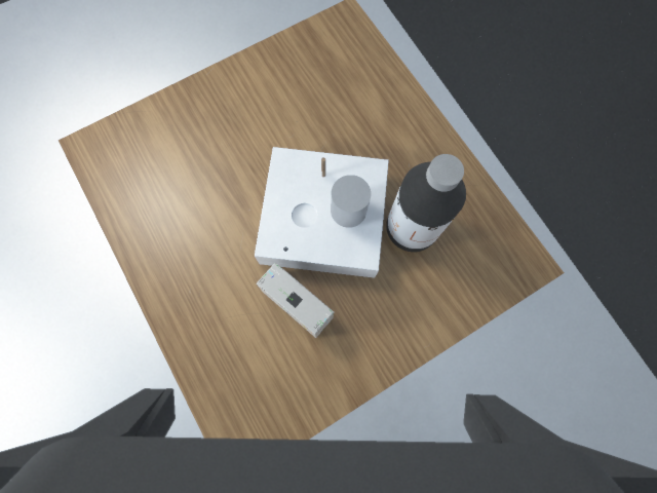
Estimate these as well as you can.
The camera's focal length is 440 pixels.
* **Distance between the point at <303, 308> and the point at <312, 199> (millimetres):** 126
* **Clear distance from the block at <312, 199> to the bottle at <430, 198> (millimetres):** 8
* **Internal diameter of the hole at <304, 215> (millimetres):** 29
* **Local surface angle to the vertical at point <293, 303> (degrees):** 90
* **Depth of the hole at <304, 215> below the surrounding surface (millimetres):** 5
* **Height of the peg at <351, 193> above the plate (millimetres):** 50
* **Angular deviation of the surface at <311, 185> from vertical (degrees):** 90
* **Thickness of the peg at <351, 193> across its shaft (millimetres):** 41
